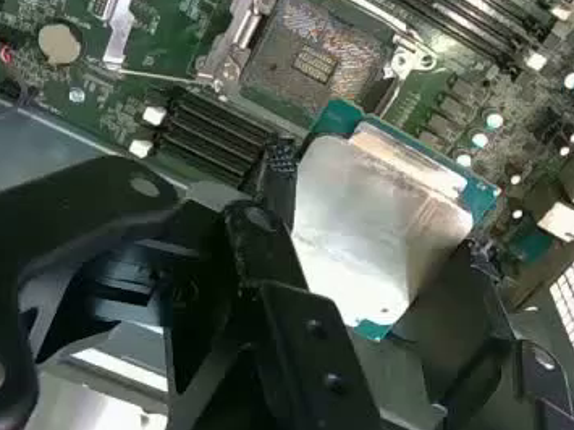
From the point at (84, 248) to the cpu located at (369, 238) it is 7.6 cm.
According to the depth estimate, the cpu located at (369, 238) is 14.7 cm from the camera.
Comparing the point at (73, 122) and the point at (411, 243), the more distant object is the point at (73, 122).
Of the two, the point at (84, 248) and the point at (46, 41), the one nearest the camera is the point at (84, 248).
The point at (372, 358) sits 32.0 cm from the camera.
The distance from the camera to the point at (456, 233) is 14.8 cm.
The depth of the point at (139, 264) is 10.3 cm.
